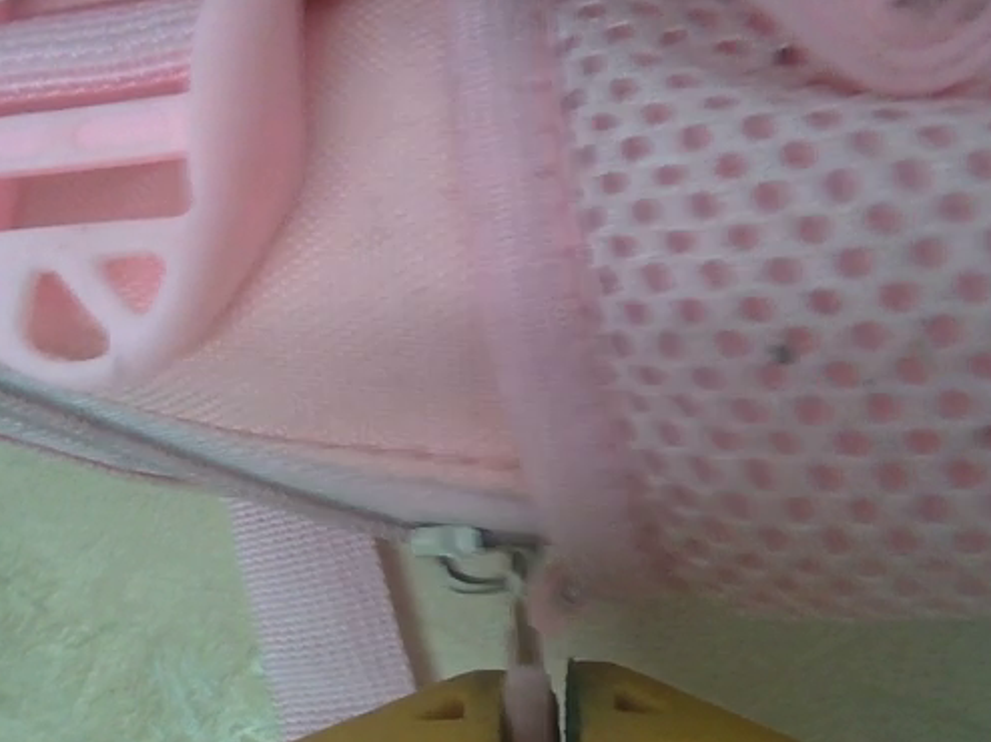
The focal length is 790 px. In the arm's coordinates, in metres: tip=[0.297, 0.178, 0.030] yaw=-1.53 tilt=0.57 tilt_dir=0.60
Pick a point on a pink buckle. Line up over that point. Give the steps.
Pink buckle: pixel (77, 273)
Going straight down, the gripper lands at: (588, 662)
Error right in the image ≈ -0.026 m
Error up in the image ≈ 0.045 m
Image right, in the arm's axes = (cos(yaw), sin(yaw)) = (cos(-1.53), sin(-1.53)) = (0.041, -0.999)
Image up, in the arm's axes = (-sin(yaw), cos(yaw)) = (0.999, 0.041)
Move = error right * image right + error up * image up = -0.026 * (0.041, -0.999) + 0.045 * (0.999, 0.041) = (0.044, 0.028) m
Target = tip + move = (0.297, 0.178) + (0.044, 0.028) = (0.341, 0.206) m
Distance to move = sqrt(0.044^2 + 0.028^2) = 0.052 m
Lined up already (within 0.02 m)? 0.052 >= 0.02, so no
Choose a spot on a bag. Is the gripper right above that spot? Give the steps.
Bag: pixel (741, 275)
Going straight down, the gripper lands at: (588, 662)
Error right in the image ≈ 0.027 m
Error up in the image ≈ 0.043 m
Image right, in the arm's axes = (cos(yaw), sin(yaw)) = (cos(-1.53), sin(-1.53)) = (0.041, -0.999)
Image up, in the arm's axes = (-sin(yaw), cos(yaw)) = (0.999, 0.041)
Move = error right * image right + error up * image up = 0.027 * (0.041, -0.999) + 0.043 * (0.999, 0.041) = (0.044, -0.025) m
Target = tip + move = (0.297, 0.178) + (0.044, -0.025) = (0.341, 0.153) m
Distance to move = sqrt(0.044^2 + (-0.025)^2) = 0.051 m
Lined up (within 0.02 m)? 0.051 >= 0.02, so no
